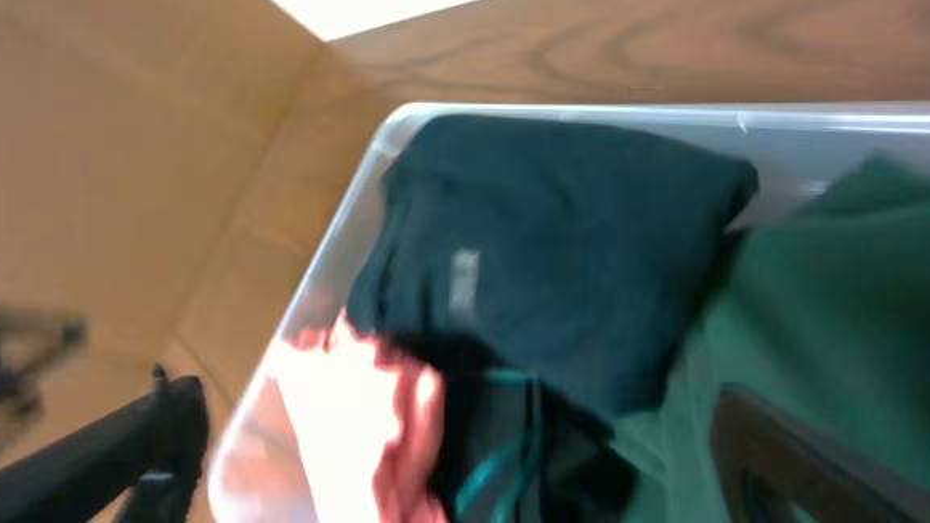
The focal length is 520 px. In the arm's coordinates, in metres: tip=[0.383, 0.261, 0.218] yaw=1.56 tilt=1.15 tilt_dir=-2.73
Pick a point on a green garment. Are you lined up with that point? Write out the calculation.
Green garment: pixel (865, 299)
Spot straight below the gripper: (708, 483)
Gap right in the picture: about 0.063 m
Gap up in the picture: about 0.042 m
Picture right, in the arm's axes = (cos(yaw), sin(yaw)) = (cos(1.56), sin(1.56)) = (0.011, 1.000)
Picture up, in the arm's axes = (-sin(yaw), cos(yaw)) = (-1.000, 0.011)
Move = gap right * picture right + gap up * picture up = 0.063 * (0.011, 1.000) + 0.042 * (-1.000, 0.011) = (-0.041, 0.063) m
Goal = tip + move = (0.383, 0.261) + (-0.041, 0.063) = (0.342, 0.324) m
Length of the move = sqrt((-0.041)^2 + 0.063^2) = 0.075 m
Lined up (within 0.02 m)? 0.075 >= 0.02, so no
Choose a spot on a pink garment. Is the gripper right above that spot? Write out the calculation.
Pink garment: pixel (351, 425)
Spot straight below the gripper: (708, 483)
Gap right in the picture: about -0.146 m
Gap up in the picture: about 0.031 m
Picture right, in the arm's axes = (cos(yaw), sin(yaw)) = (cos(1.56), sin(1.56)) = (0.011, 1.000)
Picture up, in the arm's axes = (-sin(yaw), cos(yaw)) = (-1.000, 0.011)
Move = gap right * picture right + gap up * picture up = -0.146 * (0.011, 1.000) + 0.031 * (-1.000, 0.011) = (-0.033, -0.146) m
Goal = tip + move = (0.383, 0.261) + (-0.033, -0.146) = (0.350, 0.115) m
Length of the move = sqrt((-0.033)^2 + (-0.146)^2) = 0.150 m
Lined up (within 0.02 m)? 0.150 >= 0.02, so no
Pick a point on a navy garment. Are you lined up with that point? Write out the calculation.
Navy garment: pixel (560, 251)
Spot straight below the gripper: (708, 483)
Gap right in the picture: about -0.025 m
Gap up in the picture: about 0.083 m
Picture right, in the arm's axes = (cos(yaw), sin(yaw)) = (cos(1.56), sin(1.56)) = (0.011, 1.000)
Picture up, in the arm's axes = (-sin(yaw), cos(yaw)) = (-1.000, 0.011)
Move = gap right * picture right + gap up * picture up = -0.025 * (0.011, 1.000) + 0.083 * (-1.000, 0.011) = (-0.083, -0.024) m
Goal = tip + move = (0.383, 0.261) + (-0.083, -0.024) = (0.300, 0.237) m
Length of the move = sqrt((-0.083)^2 + (-0.024)^2) = 0.086 m
Lined up (within 0.02 m)? 0.086 >= 0.02, so no
